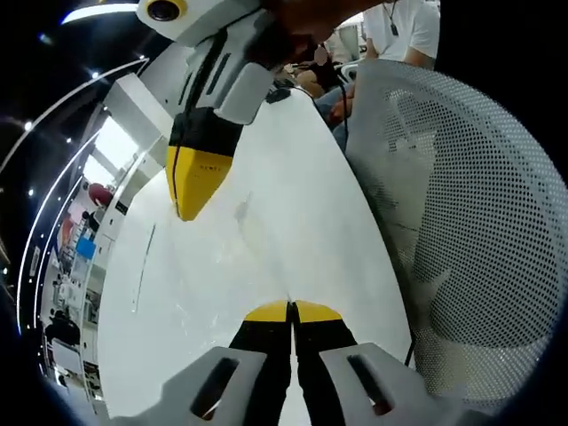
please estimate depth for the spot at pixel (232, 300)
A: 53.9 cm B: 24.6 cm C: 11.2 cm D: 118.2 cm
B
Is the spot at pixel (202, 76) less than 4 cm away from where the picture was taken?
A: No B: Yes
A
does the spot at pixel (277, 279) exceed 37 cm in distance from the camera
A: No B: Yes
A
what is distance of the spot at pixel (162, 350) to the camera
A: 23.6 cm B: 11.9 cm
A
